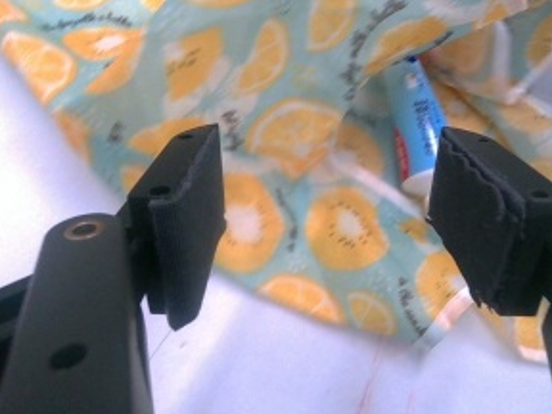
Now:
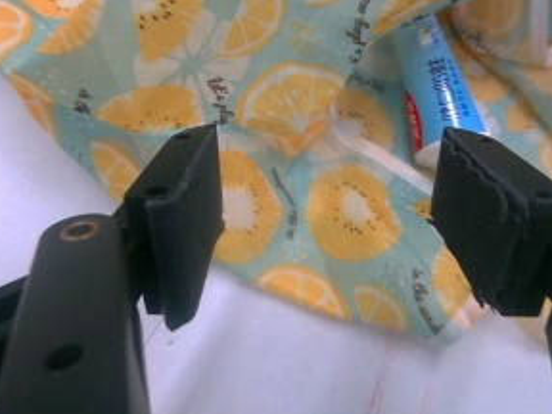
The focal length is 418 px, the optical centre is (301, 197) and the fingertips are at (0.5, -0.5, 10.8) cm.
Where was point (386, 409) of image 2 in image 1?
[374, 410]
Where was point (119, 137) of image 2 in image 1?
[143, 159]
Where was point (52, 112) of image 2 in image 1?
[89, 141]
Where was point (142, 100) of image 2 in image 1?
[167, 131]
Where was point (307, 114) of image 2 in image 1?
[308, 142]
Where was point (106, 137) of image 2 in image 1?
[134, 162]
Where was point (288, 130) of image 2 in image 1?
[292, 155]
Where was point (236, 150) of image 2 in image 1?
[245, 172]
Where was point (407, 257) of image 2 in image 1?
[393, 268]
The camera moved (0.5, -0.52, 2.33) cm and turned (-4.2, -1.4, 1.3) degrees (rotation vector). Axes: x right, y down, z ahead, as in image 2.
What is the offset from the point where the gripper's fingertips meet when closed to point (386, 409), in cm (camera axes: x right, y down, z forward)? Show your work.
Match in image 1: (374, 410)
Lens distortion: small
Corrected for the turn = (374, 410) rotated by (4.2, 1.4, -1.3) degrees = (386, 372)
Disparity in y = 372 - 409 = -37 px
Pixels from centre = 372 - 197 = 175 px
Depth = (focal length · move down - pixels from centre · move ahead) / disparity = (418 · (-0.52) - 175 · 2.33) / (-37) = (-217.36 - 407.75) / (-37) = -625.11 / (-37) = 16.9 cm
Right of the camera = (x - centre x) · depth / focal length = (386 - 301) · 16.9 / 418 = 3.4 cm
Down from the camera = (y - centre y) · depth / focal length = (409 - 197) · 16.9 / 418 = 8.6 cm
Offset = (right, down, depth) - fingertips = (3.4, 8.6, 16.9) - (0.5, -0.5, 10.8) = (2.9, 9.1, 6.1) cm
Between the fingers? no
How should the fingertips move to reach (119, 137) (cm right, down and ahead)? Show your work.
Match in image 1: (143, 159)
Lens distortion: small
Corrected for the turn = (143, 159) rotated by (4.2, 1.4, -1.3) degrees = (152, 132)
Disparity in x = 152 - 119 = 33 px
Pixels from centre = 152 - 301 = -149 px
Depth = (focal length · move right - pixels from centre · move ahead) / disparity = (418 · 0.5 - (-149) · 2.33) / 33 = (209 - (-347.17)) / 33 = 556.17 / 33 = 16.9 cm
Right of the camera = (x - centre x) · depth / focal length = (119 - 301) · 16.9 / 418 = -7.4 cm
Down from the camera = (y - centre y) · depth / focal length = (137 - 197) · 16.9 / 418 = -2.4 cm
Offset = (right, down, depth) - fingertips = (-7.4, -2.4, 16.9) - (0.5, -0.5, 10.8) = (-7.9, -1.9, 6.1) cm
Between the fingers? no
